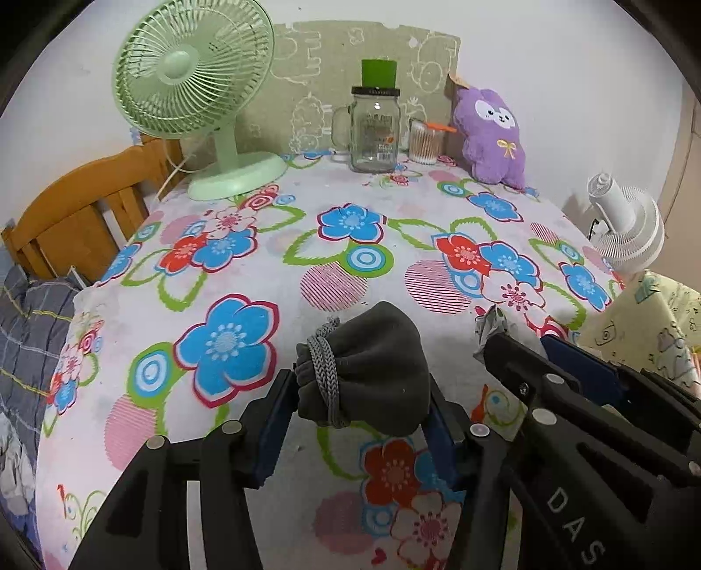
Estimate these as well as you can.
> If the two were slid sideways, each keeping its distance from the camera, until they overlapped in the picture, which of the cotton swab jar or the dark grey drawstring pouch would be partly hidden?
The cotton swab jar
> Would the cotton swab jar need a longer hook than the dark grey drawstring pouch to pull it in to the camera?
Yes
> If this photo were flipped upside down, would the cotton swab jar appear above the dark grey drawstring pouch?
No
